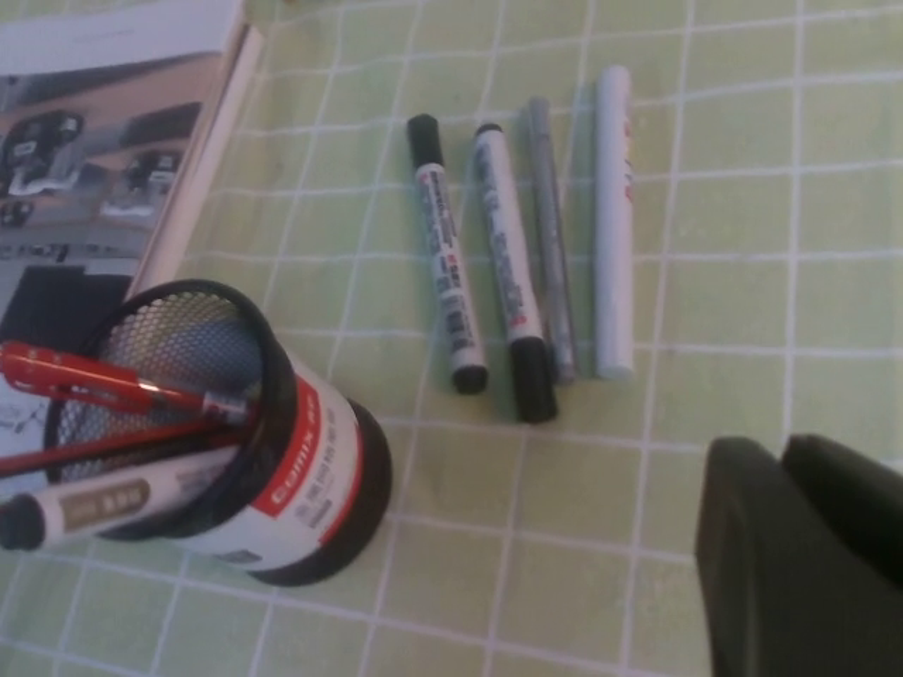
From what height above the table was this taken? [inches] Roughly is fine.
12 in
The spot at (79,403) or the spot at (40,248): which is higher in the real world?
The spot at (79,403)
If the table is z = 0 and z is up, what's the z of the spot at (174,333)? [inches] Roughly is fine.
3 in
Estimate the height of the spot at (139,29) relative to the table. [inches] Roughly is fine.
1 in
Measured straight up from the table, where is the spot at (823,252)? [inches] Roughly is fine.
0 in
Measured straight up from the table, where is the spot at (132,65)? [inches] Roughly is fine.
1 in
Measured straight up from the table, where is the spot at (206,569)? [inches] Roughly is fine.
0 in
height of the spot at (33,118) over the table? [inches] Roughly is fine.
1 in
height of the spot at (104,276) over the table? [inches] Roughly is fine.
1 in
